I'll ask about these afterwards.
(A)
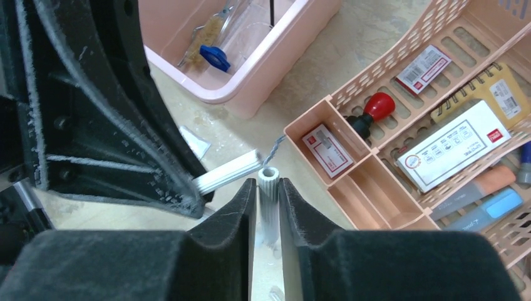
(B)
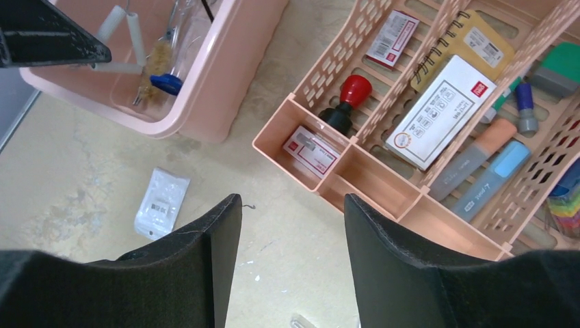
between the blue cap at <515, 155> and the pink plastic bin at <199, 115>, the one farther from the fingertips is the blue cap.
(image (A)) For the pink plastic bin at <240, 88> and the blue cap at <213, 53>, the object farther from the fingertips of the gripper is the blue cap.
